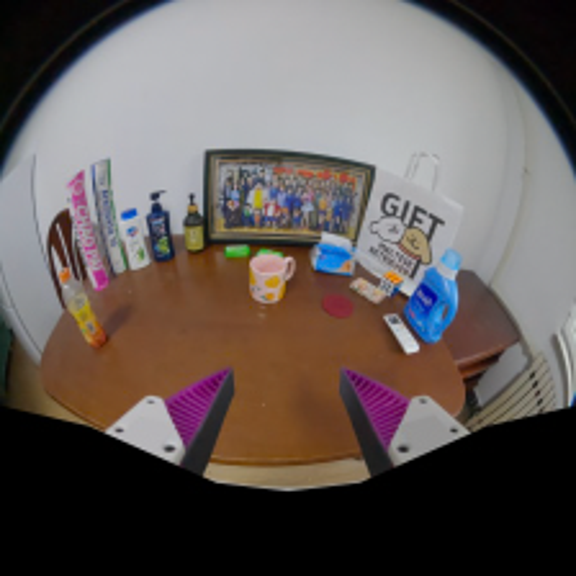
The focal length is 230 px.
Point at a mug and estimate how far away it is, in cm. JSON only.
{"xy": [271, 276], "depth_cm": 53.6}
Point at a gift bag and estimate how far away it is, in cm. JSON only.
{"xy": [402, 237], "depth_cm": 62.5}
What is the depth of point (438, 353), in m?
0.49
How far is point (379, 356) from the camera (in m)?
0.48
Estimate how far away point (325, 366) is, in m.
0.45
